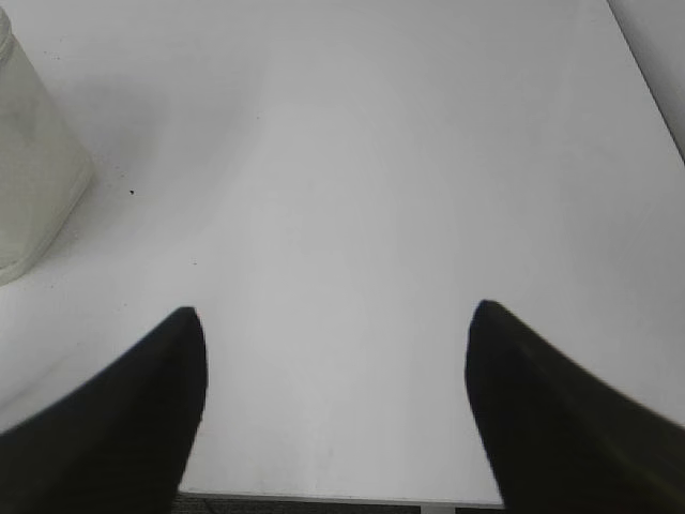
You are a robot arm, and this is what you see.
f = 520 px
Question: What's the distance to point [62, 223] from the camera position?
A: 223mm B: 387mm
Answer: B: 387mm

Question: What's the distance to point [136, 483] from the camera position?
A: 83mm B: 138mm
Answer: A: 83mm

Question: What's the distance to point [299, 92] from the camera position?
A: 479mm B: 1434mm C: 829mm
Answer: A: 479mm

Question: What's the distance to point [237, 331] from the camera position?
A: 345mm B: 615mm
Answer: A: 345mm

Question: What's the distance to point [419, 242] from the camera position?
A: 602mm B: 942mm C: 384mm D: 245mm
Answer: C: 384mm

Question: What's the distance to point [280, 316] from the camera position?
A: 701mm B: 351mm C: 1402mm
Answer: B: 351mm

Question: How far away does point [325, 347] sit from the point where this was shot?
A: 119mm B: 201mm C: 338mm
Answer: C: 338mm

Question: Calculate the distance from point [299, 92] to point [237, 331].
A: 403mm B: 82mm C: 140mm D: 237mm
Answer: D: 237mm

